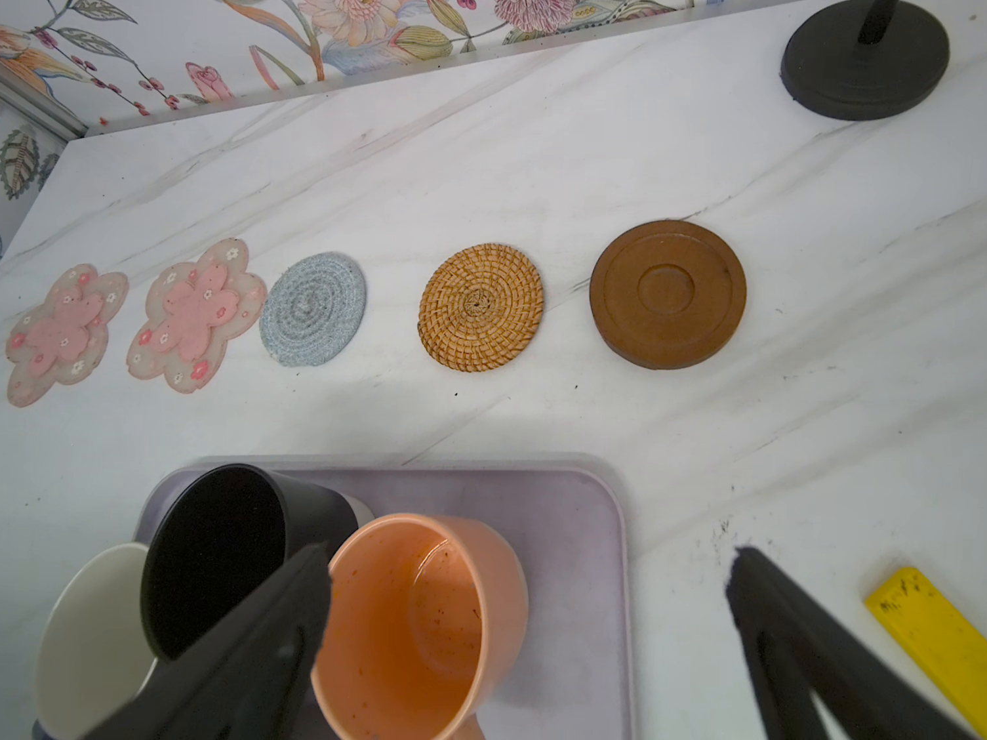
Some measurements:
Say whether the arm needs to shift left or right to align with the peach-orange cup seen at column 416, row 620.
I'm going with left.
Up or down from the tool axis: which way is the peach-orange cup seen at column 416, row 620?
You'd move down.
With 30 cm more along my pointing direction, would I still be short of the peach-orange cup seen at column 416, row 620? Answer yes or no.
No.
